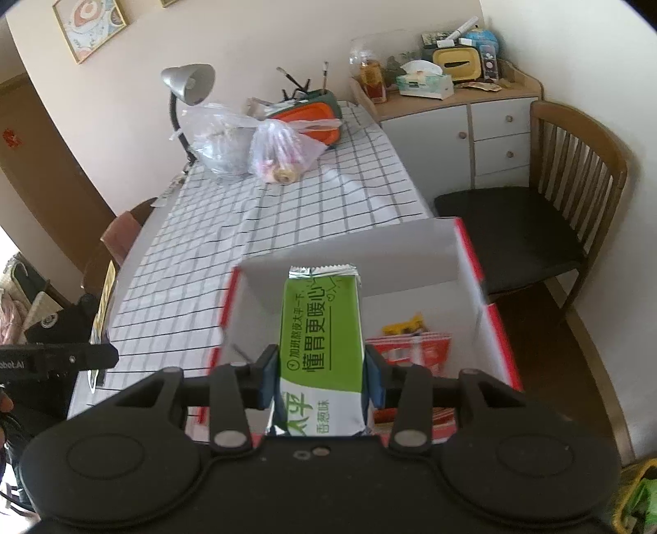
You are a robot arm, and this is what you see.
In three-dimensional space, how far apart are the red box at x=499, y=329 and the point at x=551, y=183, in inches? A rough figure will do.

That's roughly 37 in.

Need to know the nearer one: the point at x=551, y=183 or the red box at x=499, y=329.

I'd say the red box at x=499, y=329.

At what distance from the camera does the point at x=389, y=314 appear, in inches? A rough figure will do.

It's 15 in away.

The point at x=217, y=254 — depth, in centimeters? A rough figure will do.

61 cm from the camera.

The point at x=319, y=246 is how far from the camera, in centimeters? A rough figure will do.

Somewhere near 36 cm.

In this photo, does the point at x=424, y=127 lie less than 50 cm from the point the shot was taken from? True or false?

False

